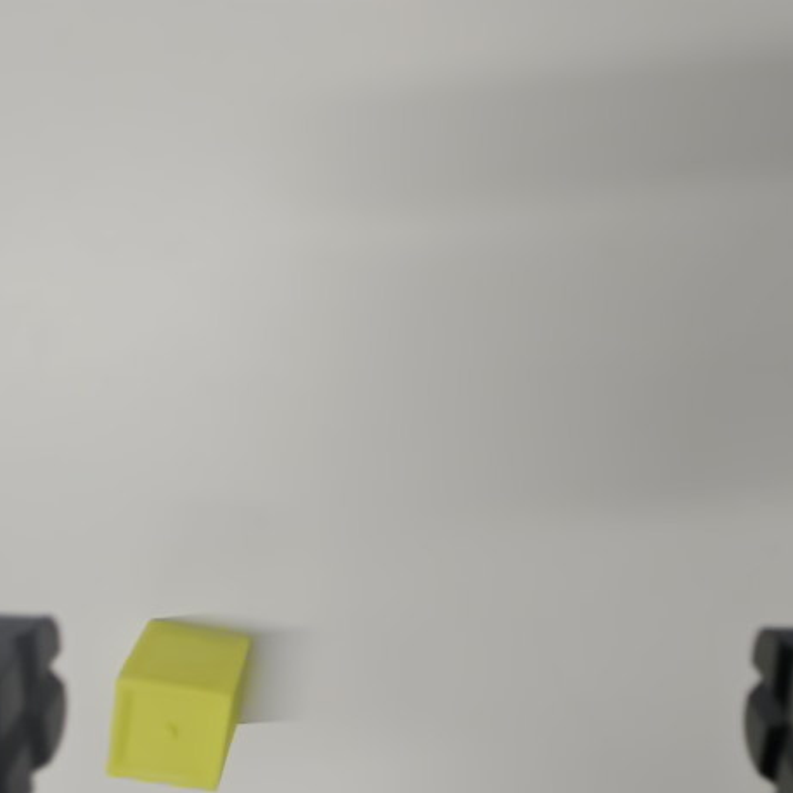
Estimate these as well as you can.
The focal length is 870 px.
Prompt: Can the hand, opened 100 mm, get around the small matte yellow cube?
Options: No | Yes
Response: Yes

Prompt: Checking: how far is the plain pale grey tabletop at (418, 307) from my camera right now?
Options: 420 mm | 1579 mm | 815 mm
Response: 420 mm

